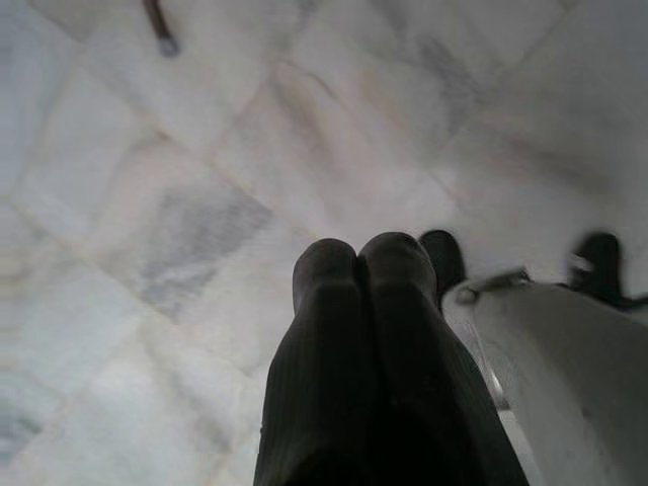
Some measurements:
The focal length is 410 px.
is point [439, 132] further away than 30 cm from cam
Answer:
Yes
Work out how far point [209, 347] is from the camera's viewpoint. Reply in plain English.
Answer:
Point [209, 347] sits 67.8 cm from the camera.
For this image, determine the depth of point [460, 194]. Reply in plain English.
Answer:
Judging by eye, point [460, 194] is 61.6 cm from the camera.
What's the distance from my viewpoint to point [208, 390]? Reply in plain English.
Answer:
Measured from the camera, point [208, 390] is 68.6 cm away.
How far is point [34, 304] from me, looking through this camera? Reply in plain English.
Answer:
In this image, the depth of point [34, 304] is roughly 69.6 cm.
